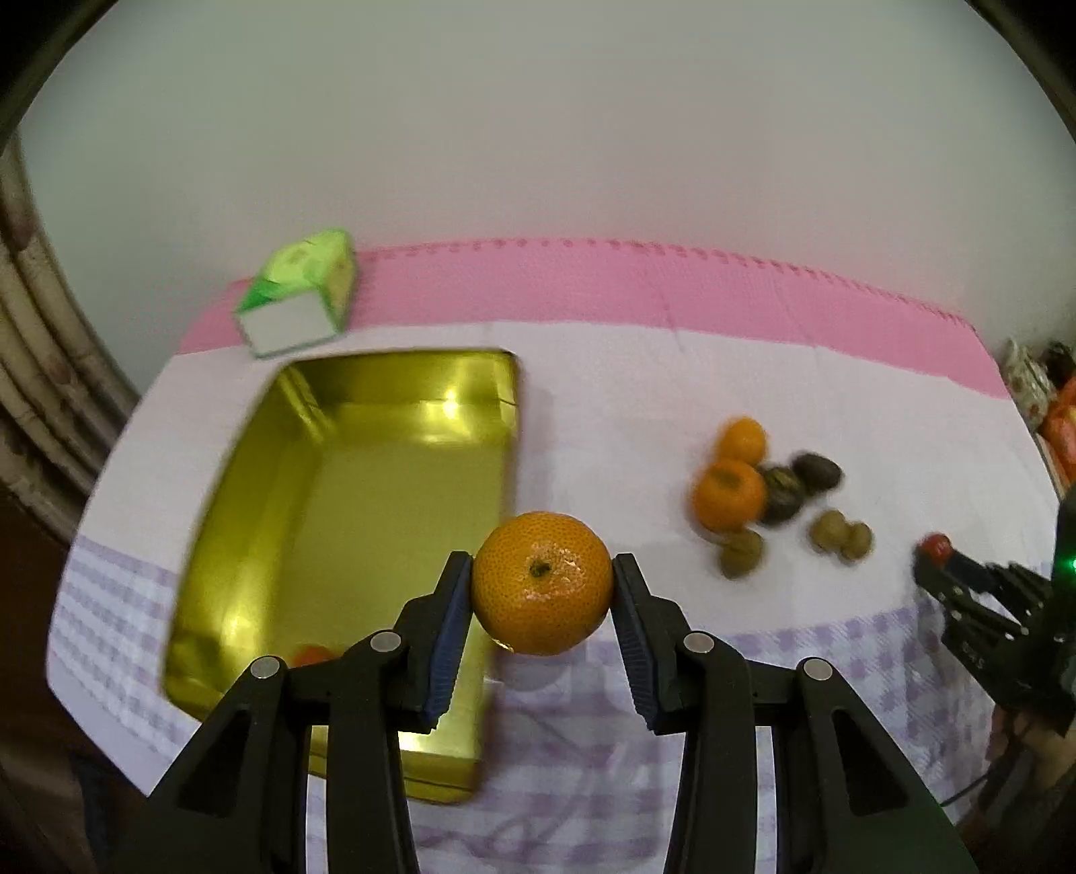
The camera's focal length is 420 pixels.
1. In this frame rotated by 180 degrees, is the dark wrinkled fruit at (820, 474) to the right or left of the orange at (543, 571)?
left
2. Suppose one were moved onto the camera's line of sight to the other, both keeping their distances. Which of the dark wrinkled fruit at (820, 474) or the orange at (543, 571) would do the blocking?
the orange
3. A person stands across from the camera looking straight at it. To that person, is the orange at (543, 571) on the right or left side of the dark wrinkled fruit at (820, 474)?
right
